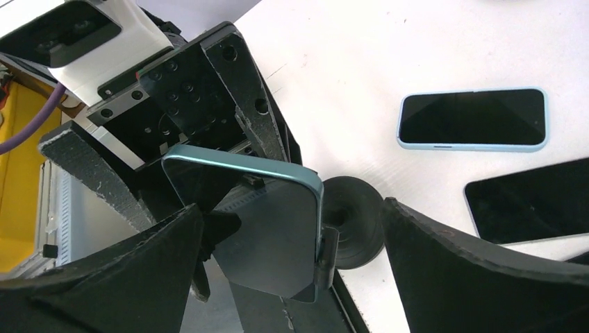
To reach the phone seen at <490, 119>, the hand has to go right.
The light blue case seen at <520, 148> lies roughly 30.1 centimeters from the fingertips.
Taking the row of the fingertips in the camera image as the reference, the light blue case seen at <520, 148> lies above it.
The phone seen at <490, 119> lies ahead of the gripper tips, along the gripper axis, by 18.1 centimeters.
